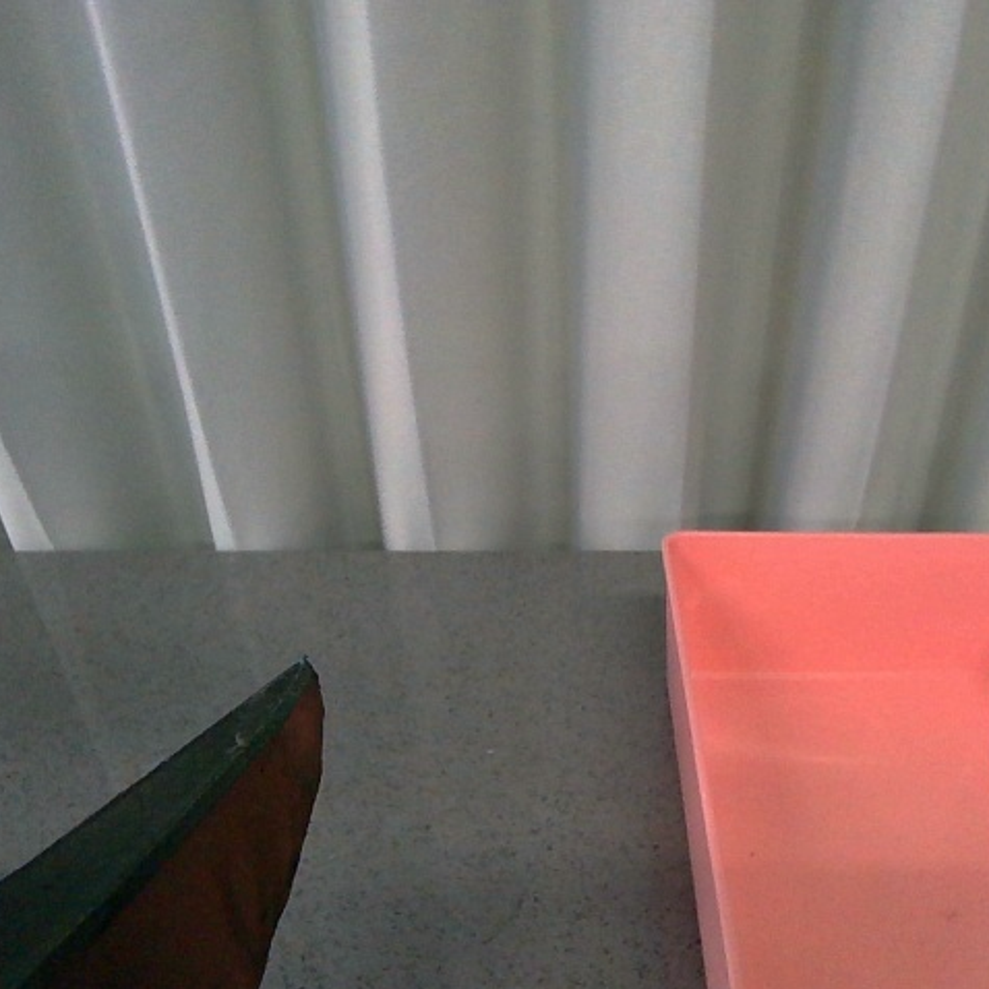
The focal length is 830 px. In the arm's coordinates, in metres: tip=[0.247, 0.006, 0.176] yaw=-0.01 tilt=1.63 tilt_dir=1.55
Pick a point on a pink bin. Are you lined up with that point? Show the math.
Pink bin: at (872, 747)
Where the gripper would land, going straight down: below the picture
Gap right in the picture ≈ 0.158 m
Gap up in the picture ≈ 0.289 m
Picture right, in the arm's axes = (cos(yaw), sin(yaw)) = (cos(-0.01), sin(-0.01)) = (1.000, -0.010)
Picture up, in the arm's axes = (-sin(yaw), cos(yaw)) = (0.010, 1.000)
Move = gap right × picture right + gap up × picture up = 0.158 × (1.000, -0.010) + 0.289 × (0.010, 1.000) = (0.161, 0.287) m
Goal = tip + move = (0.247, 0.006) + (0.161, 0.287) = (0.408, 0.293) m
Length of the move = √(0.161² + 0.287²) = 0.329 m
Lined up (within 0.02 m)? 0.329 ≥ 0.02, so no
